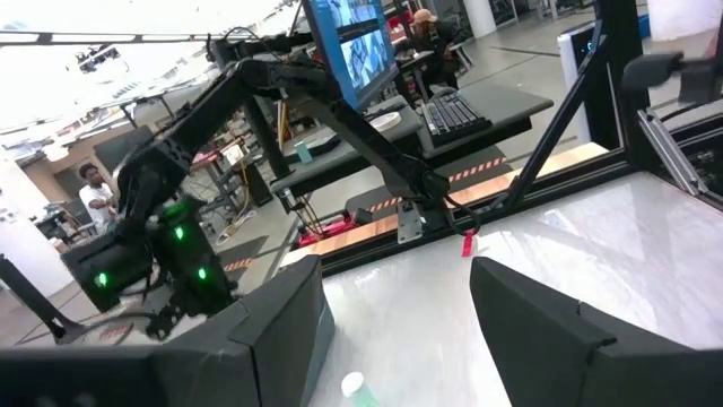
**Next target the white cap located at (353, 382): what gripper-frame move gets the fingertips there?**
2.4 centimetres to the left, 26.1 centimetres down and 21.3 centimetres forward

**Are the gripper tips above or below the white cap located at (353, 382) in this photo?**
above

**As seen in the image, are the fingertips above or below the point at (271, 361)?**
above

